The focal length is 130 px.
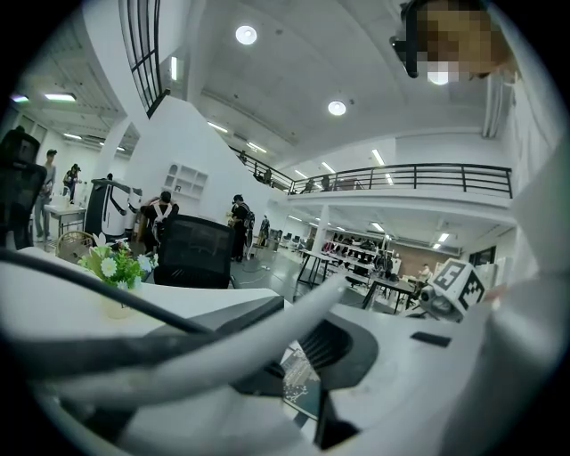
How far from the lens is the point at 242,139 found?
685.7 centimetres

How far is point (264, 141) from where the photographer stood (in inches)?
276.63

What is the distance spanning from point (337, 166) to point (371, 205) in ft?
15.68

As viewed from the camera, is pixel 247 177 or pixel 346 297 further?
pixel 247 177

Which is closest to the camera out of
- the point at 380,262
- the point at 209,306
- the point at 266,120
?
the point at 209,306

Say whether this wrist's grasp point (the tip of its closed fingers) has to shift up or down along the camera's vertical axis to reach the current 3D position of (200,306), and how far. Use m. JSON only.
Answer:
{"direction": "down", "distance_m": 0.206}

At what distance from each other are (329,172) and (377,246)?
603.5 cm

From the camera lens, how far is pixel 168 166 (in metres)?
2.37

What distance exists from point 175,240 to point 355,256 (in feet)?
14.87

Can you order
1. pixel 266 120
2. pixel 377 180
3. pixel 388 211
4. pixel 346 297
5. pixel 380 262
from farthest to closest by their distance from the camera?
pixel 266 120 → pixel 377 180 → pixel 388 211 → pixel 346 297 → pixel 380 262

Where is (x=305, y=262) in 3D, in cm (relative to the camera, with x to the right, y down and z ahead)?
(44.6, 77.9, 307.7)

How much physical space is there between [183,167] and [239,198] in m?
1.62

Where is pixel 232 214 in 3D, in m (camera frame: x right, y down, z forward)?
(-1.447, -0.406, 3.408)

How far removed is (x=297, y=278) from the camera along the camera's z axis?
3368 millimetres

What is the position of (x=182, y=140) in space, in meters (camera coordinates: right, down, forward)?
(-2.594, -2.210, 2.426)

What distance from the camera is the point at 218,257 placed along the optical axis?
849 mm

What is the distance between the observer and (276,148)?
24.630 feet

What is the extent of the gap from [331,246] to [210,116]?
889.2 centimetres

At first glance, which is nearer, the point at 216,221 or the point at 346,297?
the point at 346,297

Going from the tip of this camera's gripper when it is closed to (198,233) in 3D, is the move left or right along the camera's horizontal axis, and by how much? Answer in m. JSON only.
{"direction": "left", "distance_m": 0.611}

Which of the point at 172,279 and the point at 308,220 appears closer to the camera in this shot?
the point at 172,279

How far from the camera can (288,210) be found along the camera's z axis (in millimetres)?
6851

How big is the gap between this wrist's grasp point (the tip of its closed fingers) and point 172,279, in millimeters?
922

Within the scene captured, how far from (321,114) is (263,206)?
450.8cm

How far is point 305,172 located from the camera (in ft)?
28.47

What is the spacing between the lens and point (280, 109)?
184.62 inches

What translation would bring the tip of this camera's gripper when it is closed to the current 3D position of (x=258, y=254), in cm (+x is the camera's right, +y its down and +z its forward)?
(-102.7, 84.7, 459.0)
